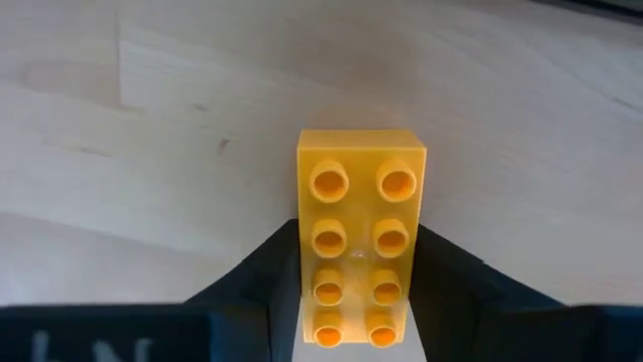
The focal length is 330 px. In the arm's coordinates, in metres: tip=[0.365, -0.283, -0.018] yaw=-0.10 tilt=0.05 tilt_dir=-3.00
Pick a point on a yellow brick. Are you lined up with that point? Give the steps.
Yellow brick: at (360, 234)
Spot straight below the gripper: (350, 234)
Offset right in the image ≈ 0.001 m
Offset up in the image ≈ 0.014 m
Image right, in the arm's axes = (cos(yaw), sin(yaw)) = (cos(-0.10), sin(-0.10)) = (0.995, -0.100)
Image up, in the arm's axes = (-sin(yaw), cos(yaw)) = (0.100, 0.995)
Move = offset right × image right + offset up × image up = 0.001 × (0.995, -0.100) + 0.014 × (0.100, 0.995) = (0.002, 0.014) m
Goal = tip + move = (0.365, -0.283) + (0.002, 0.014) = (0.367, -0.269) m
Distance to move = √(0.002² + 0.014²) = 0.014 m
Lined up (within 0.02 m)? 0.014 < 0.02, so yes
